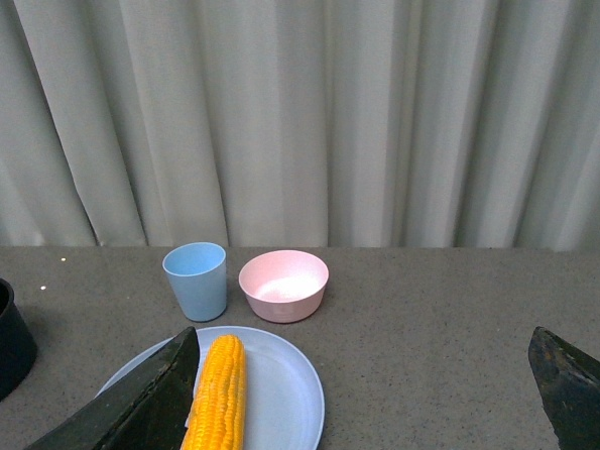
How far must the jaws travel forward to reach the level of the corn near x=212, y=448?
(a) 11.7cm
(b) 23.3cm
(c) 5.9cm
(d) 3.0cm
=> (a)
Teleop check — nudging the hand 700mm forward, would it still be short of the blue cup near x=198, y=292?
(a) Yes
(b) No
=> (b)
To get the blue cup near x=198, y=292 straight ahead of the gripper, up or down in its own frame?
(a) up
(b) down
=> (b)
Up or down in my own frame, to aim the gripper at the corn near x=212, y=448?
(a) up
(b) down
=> (b)
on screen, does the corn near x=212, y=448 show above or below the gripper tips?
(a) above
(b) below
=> (b)
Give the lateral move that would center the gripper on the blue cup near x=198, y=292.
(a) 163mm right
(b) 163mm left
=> (b)
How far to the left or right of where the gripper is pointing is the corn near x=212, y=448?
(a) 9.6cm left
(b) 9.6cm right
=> (a)
